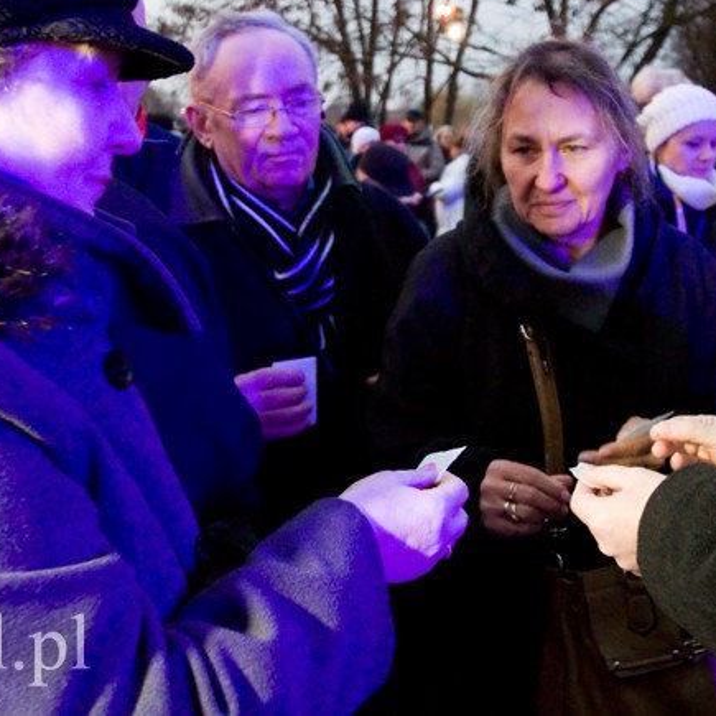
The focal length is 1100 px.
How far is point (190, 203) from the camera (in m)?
1.440
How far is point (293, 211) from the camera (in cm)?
152.2
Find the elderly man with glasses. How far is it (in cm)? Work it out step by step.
Location: (288, 254)
Edges: (244, 12), (333, 491)
Apparent size = sqrt((333 - 244)^2 + (491 - 12)^2) = 487 px
Physical size ≈ 65.4 cm
Distance from the camera = focal length * physical size / apparent size = 1100 * 65.4 / 487 = 147.7 cm
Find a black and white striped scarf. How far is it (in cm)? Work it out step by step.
Location: (287, 244)
Edges: (211, 152), (333, 331)
Apparent size = sqrt((333 - 211)^2 + (331 - 152)^2) = 217 px
Physical size ≈ 29.3 cm
Distance from the camera = focal length * physical size / apparent size = 1100 * 29.3 / 217 = 148.5 cm
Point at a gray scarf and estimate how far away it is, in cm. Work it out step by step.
Location: (578, 277)
Edges: (489, 214), (616, 290)
Apparent size = sqrt((616 - 489)^2 + (290 - 214)^2) = 148 px
Physical size ≈ 16.1 cm
Distance from the camera = focal length * physical size / apparent size = 1100 * 16.1 / 148 = 119.7 cm
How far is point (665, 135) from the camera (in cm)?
220.9
